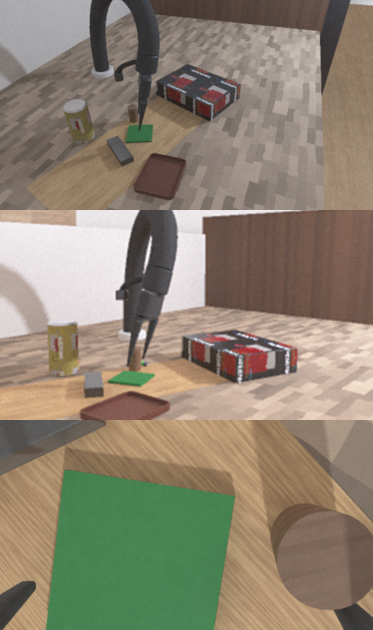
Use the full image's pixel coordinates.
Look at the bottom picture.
Is the spot at (311, 422) out past 4.1 in from the camera? Format: JSON

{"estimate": true}

Answer this for the image: the spot at (105, 543) closer to the camera than the cylinder at (324, 556)? Format: JSON

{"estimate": false}

What distance is the block at (23, 422) from the camera at? [inches] Format: JSON

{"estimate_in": 6.2}

